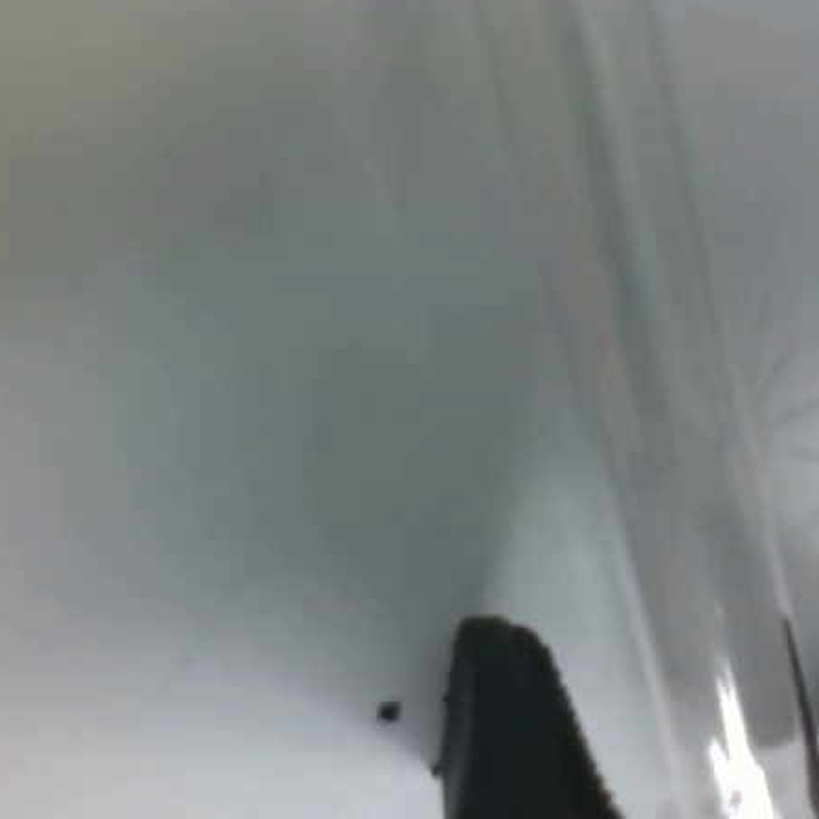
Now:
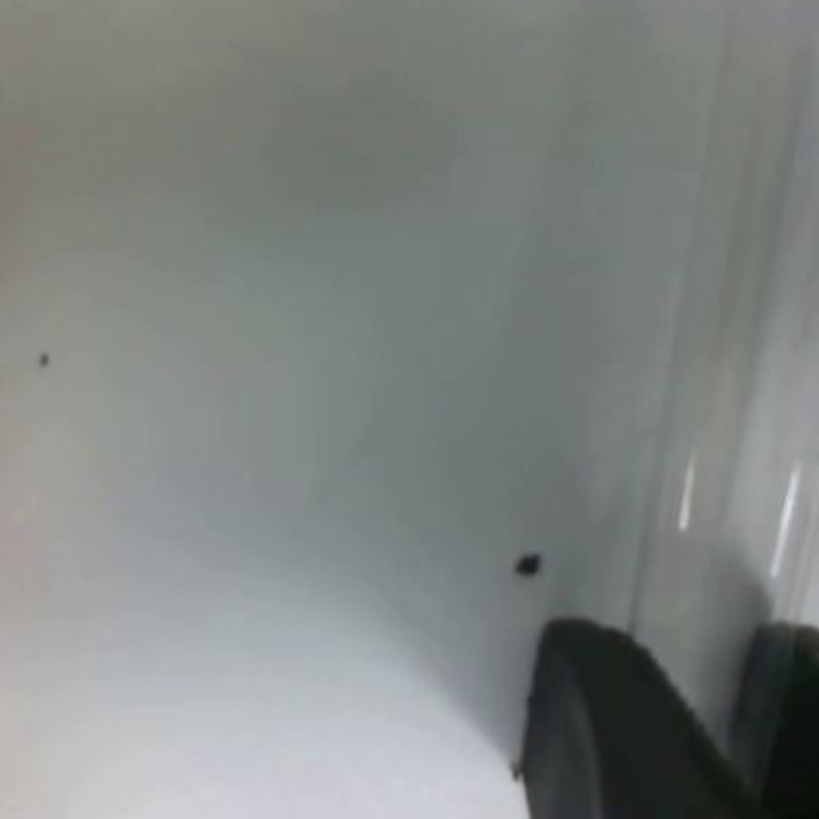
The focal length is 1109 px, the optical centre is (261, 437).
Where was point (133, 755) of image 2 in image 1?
out of view
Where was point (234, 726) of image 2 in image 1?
out of view
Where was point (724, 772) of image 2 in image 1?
on the gripper
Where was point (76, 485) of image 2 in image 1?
out of view
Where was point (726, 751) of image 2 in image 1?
on the gripper
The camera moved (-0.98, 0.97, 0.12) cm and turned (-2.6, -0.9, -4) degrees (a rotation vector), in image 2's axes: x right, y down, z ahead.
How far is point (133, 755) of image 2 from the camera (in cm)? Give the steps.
Match in image 1: out of view, so can't triangulate
Depth ≈ 11.5 cm
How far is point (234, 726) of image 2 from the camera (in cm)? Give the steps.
Match in image 1: out of view, so can't triangulate
Depth ≈ 11.4 cm
